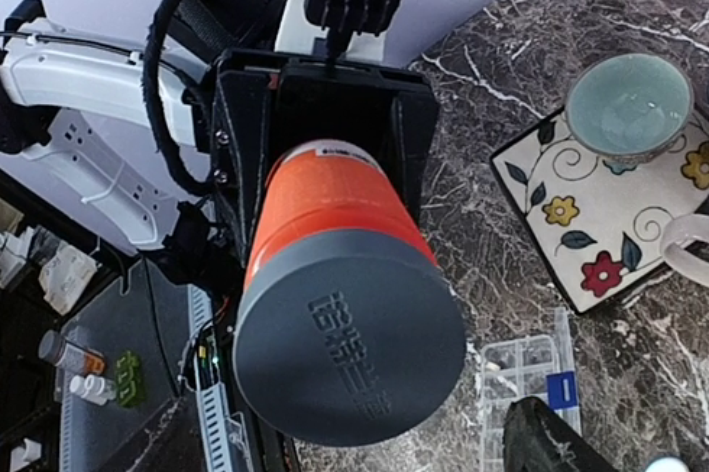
Question: Is the gripper's alignment error with respect to the round cap at 350,340 at most 0.03 m? (yes/no)
Answer: Yes

Question: Considering the location of the flowered plate at 593,216, what displacement along the camera's left/right, up/down and forward/back would the blue bowl at 630,104 need to reach it? (Unit: meters) Round it.
Answer: 0.04 m to the left, then 0.10 m down, then 0.00 m back

Question: Moving the flowered plate at 593,216 so it sits at the round cap at 350,340: farther from the camera, or closer to the camera?
Answer: Closer

